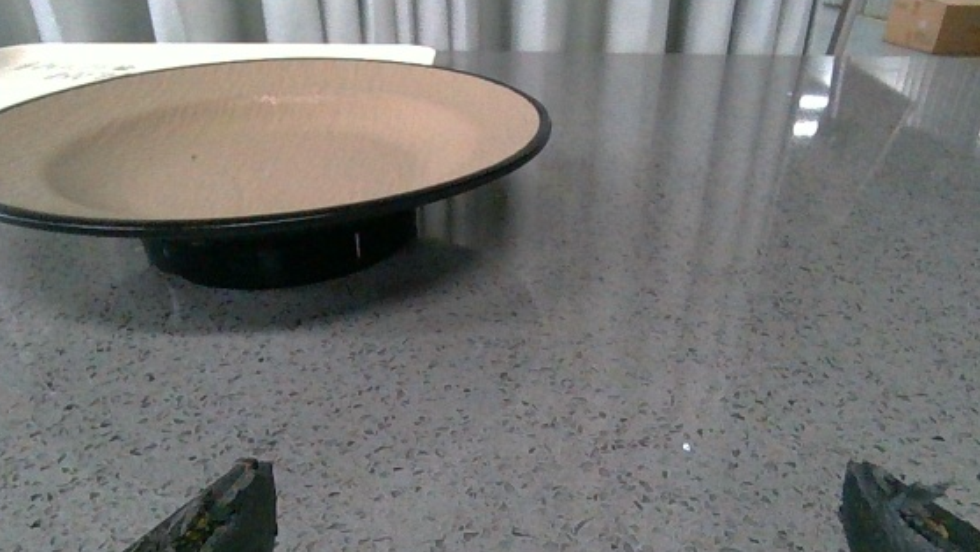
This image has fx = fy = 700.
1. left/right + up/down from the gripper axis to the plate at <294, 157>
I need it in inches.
3.9 in left and 1.0 in down.
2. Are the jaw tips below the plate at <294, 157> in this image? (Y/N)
Y.
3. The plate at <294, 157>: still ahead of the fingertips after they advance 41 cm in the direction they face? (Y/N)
N.
